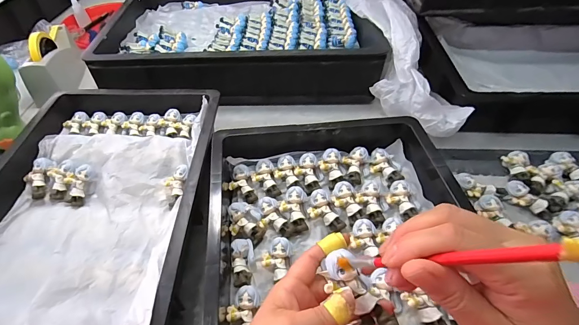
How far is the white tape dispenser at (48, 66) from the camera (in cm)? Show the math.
Edge pixels: (37, 31), (67, 91)
True span ≈ 15.9 cm
Span in the image = sqrt((67 - 37)^2 + (91 - 31)^2) = 67 px
Focal length ≈ 310 px
Depth = focal length * true span / span in the image = 310 * 15.9 / 67 = 73.6 cm
